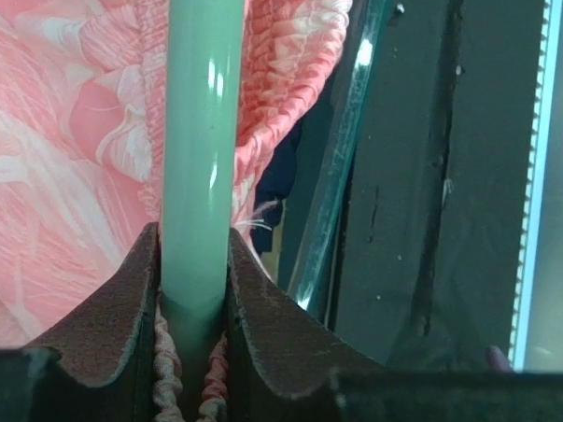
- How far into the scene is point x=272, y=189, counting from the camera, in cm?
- 33.8 cm
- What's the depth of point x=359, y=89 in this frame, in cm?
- 31.8 cm
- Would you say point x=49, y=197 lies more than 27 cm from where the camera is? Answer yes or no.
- No
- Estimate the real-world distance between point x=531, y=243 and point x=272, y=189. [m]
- 0.193 m
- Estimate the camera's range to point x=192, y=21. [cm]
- 9.4 cm
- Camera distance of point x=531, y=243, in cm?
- 42.7 cm
